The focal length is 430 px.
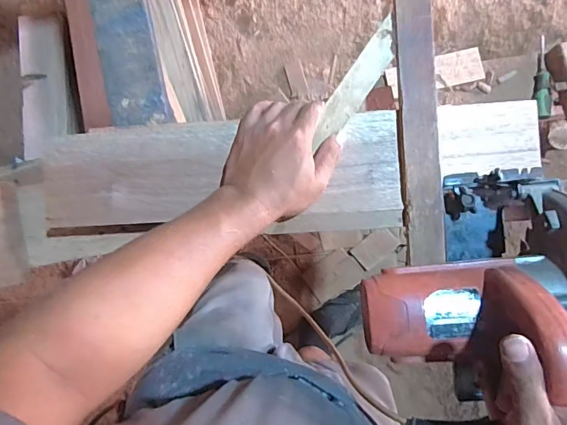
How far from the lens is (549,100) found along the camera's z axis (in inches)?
38.16

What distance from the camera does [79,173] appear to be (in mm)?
498

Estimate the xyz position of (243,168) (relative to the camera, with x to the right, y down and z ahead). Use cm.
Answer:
(-4.3, -4.7, 46.1)

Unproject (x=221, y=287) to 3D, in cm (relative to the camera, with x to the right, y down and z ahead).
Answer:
(-10.9, 13.2, 76.2)

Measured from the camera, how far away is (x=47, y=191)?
516mm

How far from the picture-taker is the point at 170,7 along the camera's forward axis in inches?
45.67

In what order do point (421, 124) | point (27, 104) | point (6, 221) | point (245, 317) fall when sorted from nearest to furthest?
point (421, 124)
point (6, 221)
point (245, 317)
point (27, 104)

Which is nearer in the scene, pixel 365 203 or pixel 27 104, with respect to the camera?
pixel 365 203

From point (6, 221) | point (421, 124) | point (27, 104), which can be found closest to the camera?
point (421, 124)

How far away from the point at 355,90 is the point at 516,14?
1081mm

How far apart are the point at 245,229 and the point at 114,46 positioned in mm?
352

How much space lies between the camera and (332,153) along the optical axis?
1.536 ft

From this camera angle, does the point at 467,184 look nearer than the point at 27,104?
Yes

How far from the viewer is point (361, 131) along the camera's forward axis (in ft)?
1.60

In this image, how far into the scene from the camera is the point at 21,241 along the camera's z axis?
0.55 meters

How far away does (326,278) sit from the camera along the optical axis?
1.35 metres

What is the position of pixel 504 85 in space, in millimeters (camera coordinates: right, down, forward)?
(508, -291, 992)

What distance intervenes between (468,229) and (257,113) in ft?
0.89

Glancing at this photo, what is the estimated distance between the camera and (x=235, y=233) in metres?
0.41

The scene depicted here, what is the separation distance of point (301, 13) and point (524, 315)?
1197mm

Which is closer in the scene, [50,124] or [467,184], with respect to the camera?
[467,184]

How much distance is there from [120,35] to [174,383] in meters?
0.46

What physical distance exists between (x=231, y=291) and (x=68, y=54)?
34.49 inches
